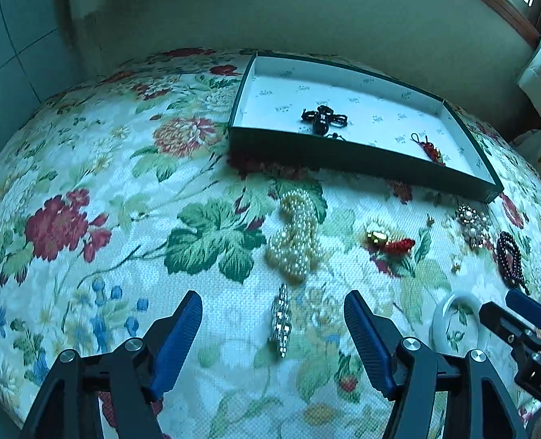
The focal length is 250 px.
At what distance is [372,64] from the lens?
19.86 inches

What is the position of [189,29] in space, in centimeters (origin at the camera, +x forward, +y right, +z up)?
(43.5, -19.0, 45.2)

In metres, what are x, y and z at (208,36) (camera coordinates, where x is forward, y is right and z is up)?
(0.451, -0.145, 0.431)

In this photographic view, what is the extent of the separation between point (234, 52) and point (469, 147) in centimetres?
47.9

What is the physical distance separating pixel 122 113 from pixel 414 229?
35.7cm

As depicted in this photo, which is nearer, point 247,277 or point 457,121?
point 247,277

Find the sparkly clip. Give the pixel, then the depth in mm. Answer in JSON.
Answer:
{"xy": [281, 322], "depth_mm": 140}

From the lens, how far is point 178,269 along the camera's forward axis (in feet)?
0.515

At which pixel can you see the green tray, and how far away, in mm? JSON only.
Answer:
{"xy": [358, 160], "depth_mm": 210}

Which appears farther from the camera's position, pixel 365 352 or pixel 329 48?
pixel 329 48

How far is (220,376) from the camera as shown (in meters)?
0.122

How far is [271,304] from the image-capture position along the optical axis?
0.494 ft

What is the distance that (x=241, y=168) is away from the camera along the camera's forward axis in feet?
0.699

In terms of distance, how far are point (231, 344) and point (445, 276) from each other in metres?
0.182

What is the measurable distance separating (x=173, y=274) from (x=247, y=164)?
115 millimetres

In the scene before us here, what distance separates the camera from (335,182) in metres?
0.215

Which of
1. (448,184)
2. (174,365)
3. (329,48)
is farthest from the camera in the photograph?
(329,48)

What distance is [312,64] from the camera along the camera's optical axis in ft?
1.042

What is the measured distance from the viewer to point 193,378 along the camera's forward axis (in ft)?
0.390
